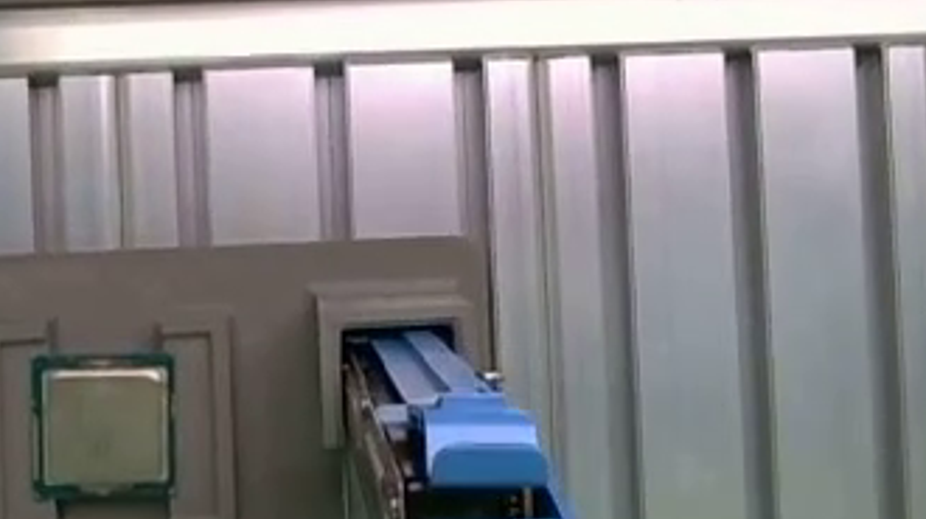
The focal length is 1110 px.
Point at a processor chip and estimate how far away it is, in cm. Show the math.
Pixel: (99, 408)
Endpoints: (103, 357), (103, 497)
Apparent span = 497 - 357 = 140 px
Physical span ~ 3.6 cm
Depth = focal length * physical span / apparent span = 1110 * 3.6 / 140 = 28.5 cm
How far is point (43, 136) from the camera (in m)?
0.31
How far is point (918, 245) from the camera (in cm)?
32.6
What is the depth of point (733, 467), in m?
0.32
